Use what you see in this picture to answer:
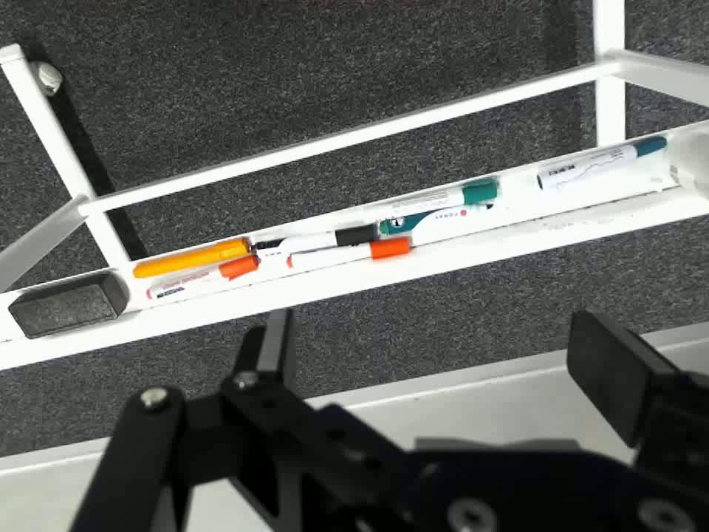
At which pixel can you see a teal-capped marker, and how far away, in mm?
[592, 168], 602 mm

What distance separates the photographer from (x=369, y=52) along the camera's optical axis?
3.923 ft

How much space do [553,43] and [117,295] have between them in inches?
43.70

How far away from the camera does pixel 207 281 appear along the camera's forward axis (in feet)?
1.889

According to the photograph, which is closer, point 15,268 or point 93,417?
point 15,268

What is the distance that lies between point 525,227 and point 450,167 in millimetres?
778

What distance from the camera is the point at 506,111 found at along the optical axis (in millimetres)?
1271

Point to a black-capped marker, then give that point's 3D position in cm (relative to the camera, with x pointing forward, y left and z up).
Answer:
[324, 240], at (55.4, 3.3, 2.8)

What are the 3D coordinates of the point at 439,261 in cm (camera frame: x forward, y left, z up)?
(56.7, -9.3, 0.4)

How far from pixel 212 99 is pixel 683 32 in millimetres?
1109

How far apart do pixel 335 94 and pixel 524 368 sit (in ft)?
3.282

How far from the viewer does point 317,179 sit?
1.343 m

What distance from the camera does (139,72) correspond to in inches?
47.34

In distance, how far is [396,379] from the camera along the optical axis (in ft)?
5.478

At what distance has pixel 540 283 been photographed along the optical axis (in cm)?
150.6

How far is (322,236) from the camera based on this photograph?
55.3cm

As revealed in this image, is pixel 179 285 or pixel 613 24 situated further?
pixel 613 24

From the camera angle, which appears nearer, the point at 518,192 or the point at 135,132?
the point at 518,192

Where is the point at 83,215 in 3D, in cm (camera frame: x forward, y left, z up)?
(121.2, 66.6, 12.4)
